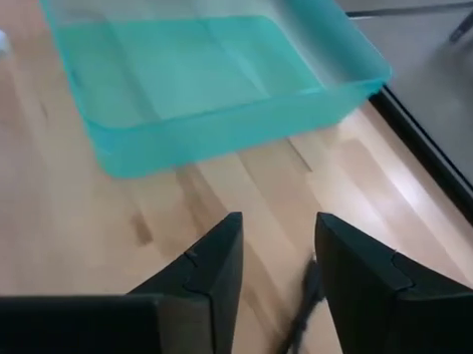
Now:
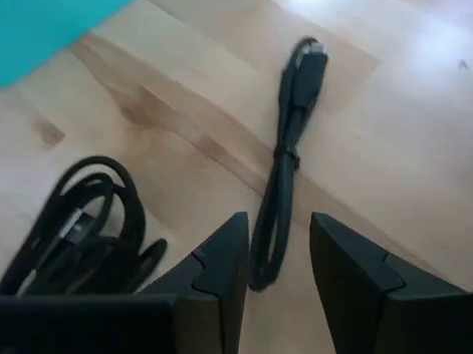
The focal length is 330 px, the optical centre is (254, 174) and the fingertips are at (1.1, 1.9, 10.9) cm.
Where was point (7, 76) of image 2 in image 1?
[129, 174]
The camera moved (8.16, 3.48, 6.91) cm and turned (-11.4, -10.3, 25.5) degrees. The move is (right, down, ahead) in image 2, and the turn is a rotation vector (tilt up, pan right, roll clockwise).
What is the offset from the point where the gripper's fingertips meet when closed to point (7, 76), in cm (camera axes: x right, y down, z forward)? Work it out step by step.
Same point in image 1: (129, 174)
Lens distortion: small
Without the rotation = (129, 174) rotated by (11.4, 10.3, -25.5) degrees = (189, 150)
Disparity in x = 189 - 7 = 182 px
Pixels from centre = 189 - 254 = -65 px
Depth = (focal length × move right - pixels from centre × move ahead) / disparity = (330 × 8.16 - (-65) × 6.91) / 182 = (2692.8 - (-449.15)) / 182 = 3141.95 / 182 = 17.3 cm
Right of the camera ≈ -13.2 cm
Down from the camera ≈ -5.2 cm
From the fingertips = (right, down, depth) - fingertips = (-13.2, -5.2, 17.3) - (1.1, 1.9, 10.9) = (-14.3, -7.1, 6.4) cm
Between the fingers? no
